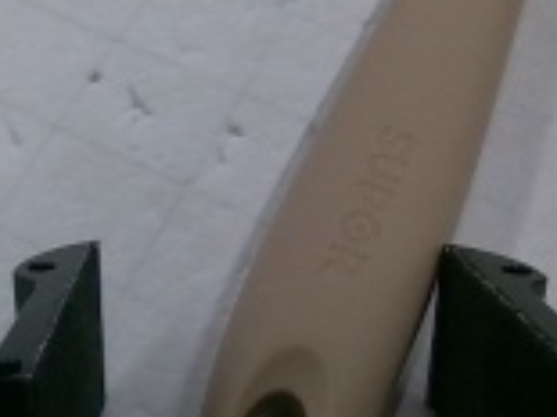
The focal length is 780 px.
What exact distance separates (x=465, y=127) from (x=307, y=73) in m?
0.040

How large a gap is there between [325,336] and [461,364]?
0.016m

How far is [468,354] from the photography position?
0.087m

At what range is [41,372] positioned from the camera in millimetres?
67

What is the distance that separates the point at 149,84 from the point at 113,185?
20 millimetres

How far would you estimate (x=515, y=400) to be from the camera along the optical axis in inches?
3.10

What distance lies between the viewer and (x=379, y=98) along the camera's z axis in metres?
0.103

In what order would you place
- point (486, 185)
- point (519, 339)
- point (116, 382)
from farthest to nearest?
1. point (486, 185)
2. point (116, 382)
3. point (519, 339)

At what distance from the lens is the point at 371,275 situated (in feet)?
0.295

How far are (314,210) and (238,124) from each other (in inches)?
1.63

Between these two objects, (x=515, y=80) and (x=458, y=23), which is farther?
(x=515, y=80)

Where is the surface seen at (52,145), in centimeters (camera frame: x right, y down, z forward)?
(-3.7, -1.0, 12.5)

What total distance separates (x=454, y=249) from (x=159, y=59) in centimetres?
6.6

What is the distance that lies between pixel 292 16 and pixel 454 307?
0.072 meters

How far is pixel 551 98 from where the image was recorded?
140 mm

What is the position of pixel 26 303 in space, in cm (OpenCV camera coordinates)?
(-2.6, 1.0, 7.7)

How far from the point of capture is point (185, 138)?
128 millimetres

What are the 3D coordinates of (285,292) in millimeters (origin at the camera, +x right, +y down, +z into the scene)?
(1, 10, 88)

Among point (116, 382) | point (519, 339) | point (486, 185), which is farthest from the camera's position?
point (486, 185)

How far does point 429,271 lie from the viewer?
9.4 cm

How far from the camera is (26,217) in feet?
0.387

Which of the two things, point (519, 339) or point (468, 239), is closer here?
point (519, 339)

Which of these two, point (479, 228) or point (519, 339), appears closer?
point (519, 339)
